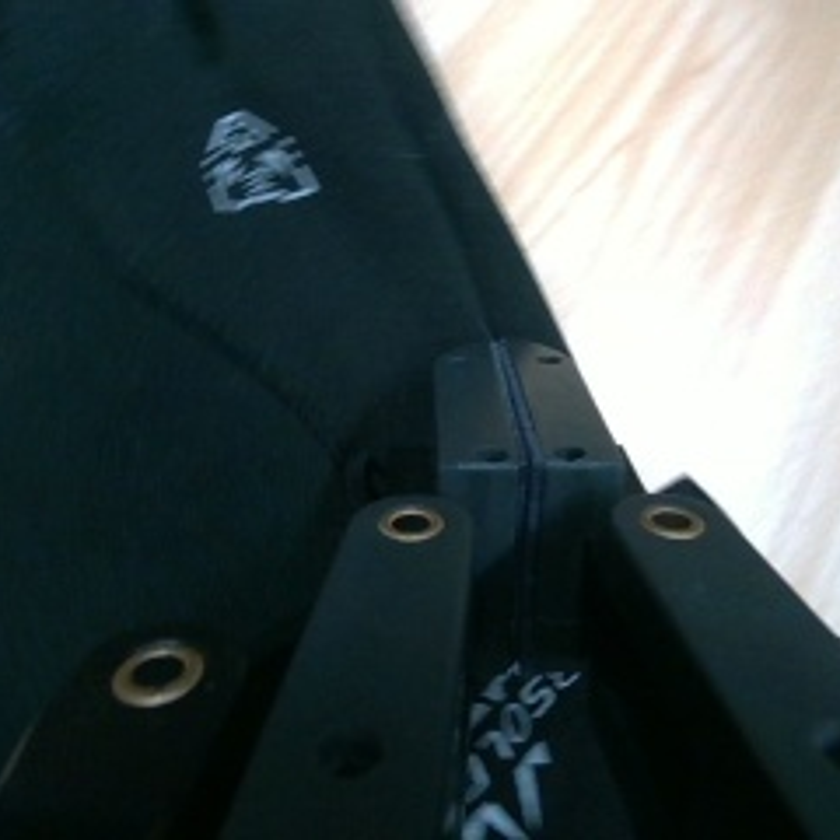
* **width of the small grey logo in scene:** 15 mm
